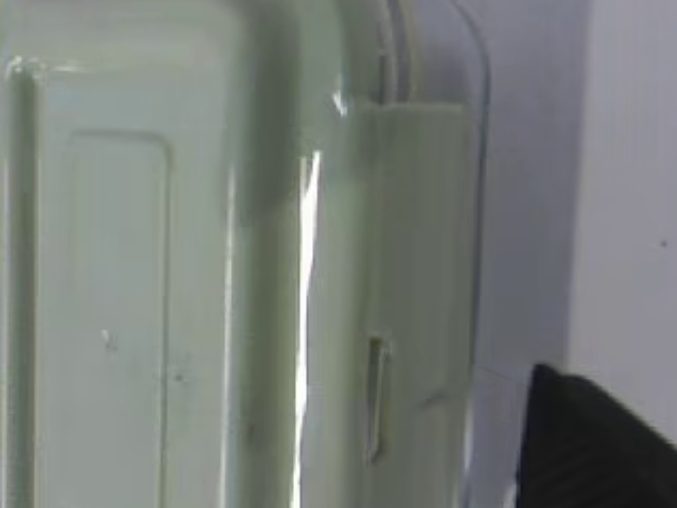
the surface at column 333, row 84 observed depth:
150 millimetres.
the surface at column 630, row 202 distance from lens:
183 millimetres.
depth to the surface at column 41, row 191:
195 millimetres.
